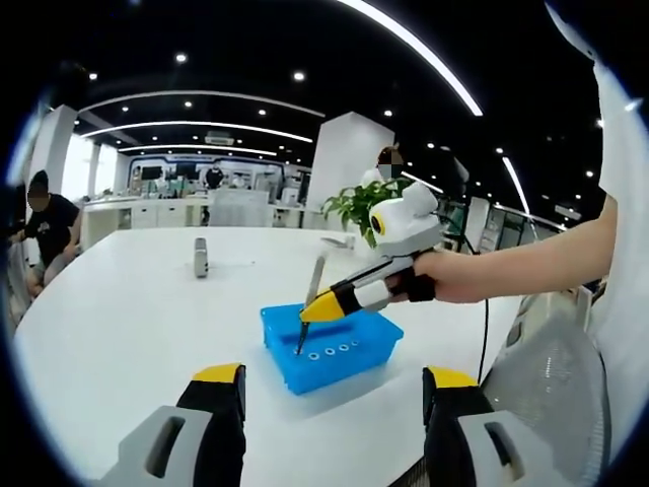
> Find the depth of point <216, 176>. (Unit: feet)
13 ft.
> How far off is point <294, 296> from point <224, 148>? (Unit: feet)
17 ft.
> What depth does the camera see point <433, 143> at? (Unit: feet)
11 ft.
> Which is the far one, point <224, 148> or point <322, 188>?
Point <224, 148>.
